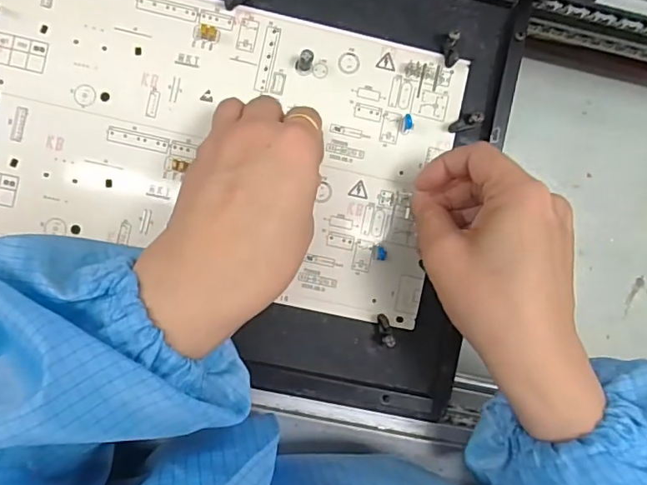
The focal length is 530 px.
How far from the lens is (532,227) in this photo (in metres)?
0.248

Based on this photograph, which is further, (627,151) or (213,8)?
(627,151)

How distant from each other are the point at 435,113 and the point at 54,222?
0.244 meters

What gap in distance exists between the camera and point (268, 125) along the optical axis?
24.7cm

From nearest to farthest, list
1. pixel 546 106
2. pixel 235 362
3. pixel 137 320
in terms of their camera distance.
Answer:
pixel 137 320, pixel 235 362, pixel 546 106

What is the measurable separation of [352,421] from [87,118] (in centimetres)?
24.6

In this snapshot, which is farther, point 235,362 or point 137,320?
point 235,362

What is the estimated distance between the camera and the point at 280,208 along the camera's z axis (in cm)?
23.6

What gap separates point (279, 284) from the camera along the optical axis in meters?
0.247

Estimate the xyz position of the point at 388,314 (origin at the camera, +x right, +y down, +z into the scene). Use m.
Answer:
(0.041, 0.045, 0.334)

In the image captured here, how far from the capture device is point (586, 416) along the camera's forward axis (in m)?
0.247

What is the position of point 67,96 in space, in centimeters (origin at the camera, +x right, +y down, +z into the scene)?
(-15.3, -8.8, 31.4)

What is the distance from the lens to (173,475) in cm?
22.1

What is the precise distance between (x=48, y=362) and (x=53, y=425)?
0.88 inches

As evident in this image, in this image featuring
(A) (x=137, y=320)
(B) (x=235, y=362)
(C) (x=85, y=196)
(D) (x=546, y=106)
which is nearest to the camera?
(A) (x=137, y=320)

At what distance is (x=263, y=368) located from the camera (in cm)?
33.3

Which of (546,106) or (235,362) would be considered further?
(546,106)

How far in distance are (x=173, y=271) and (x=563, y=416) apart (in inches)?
7.39

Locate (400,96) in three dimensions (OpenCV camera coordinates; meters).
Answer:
(0.048, -0.092, 0.332)

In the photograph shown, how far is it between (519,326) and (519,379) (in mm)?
25

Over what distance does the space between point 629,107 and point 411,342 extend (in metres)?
0.291

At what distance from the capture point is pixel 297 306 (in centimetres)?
33.0

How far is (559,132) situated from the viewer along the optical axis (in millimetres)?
447
